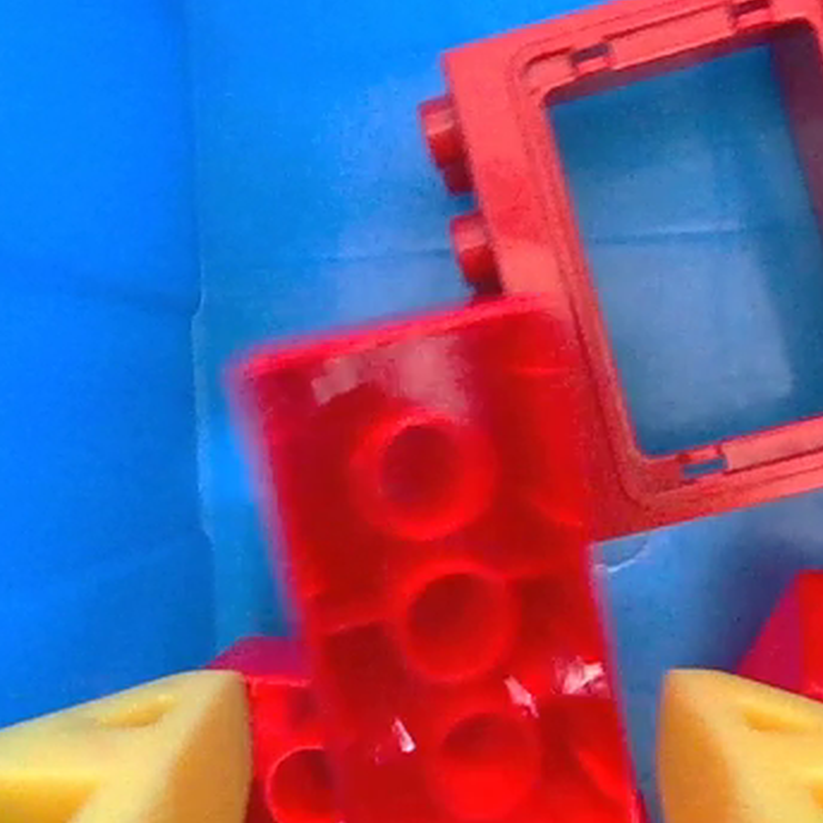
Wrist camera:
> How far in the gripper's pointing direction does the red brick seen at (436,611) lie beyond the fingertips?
0.7 centimeters
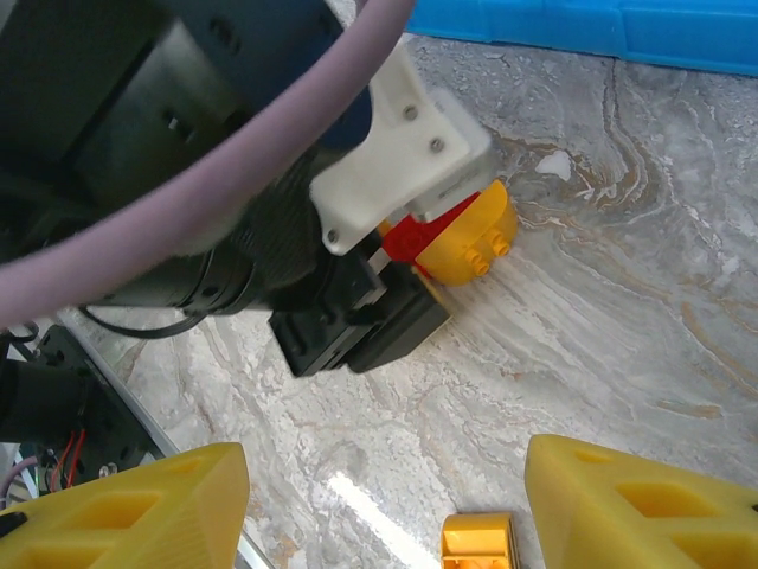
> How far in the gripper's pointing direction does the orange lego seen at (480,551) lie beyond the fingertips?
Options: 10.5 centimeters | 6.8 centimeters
6.8 centimeters
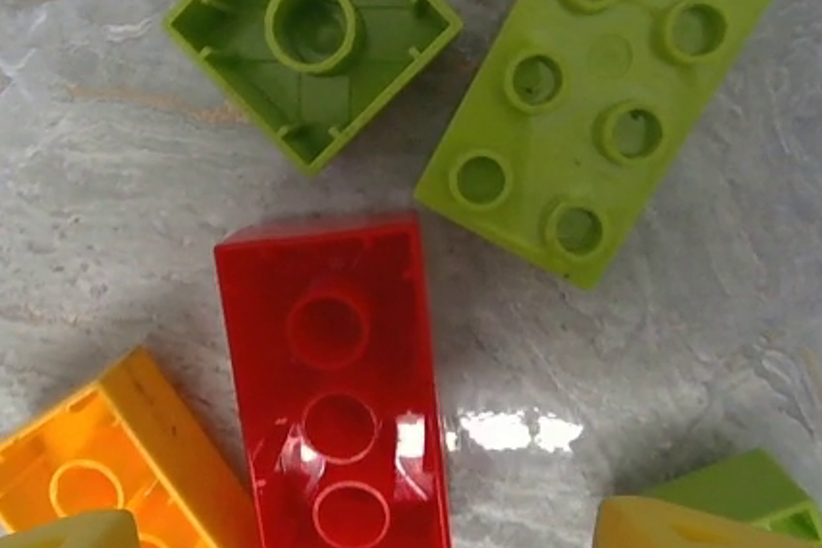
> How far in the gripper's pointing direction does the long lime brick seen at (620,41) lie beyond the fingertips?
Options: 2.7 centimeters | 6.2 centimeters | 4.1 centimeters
4.1 centimeters
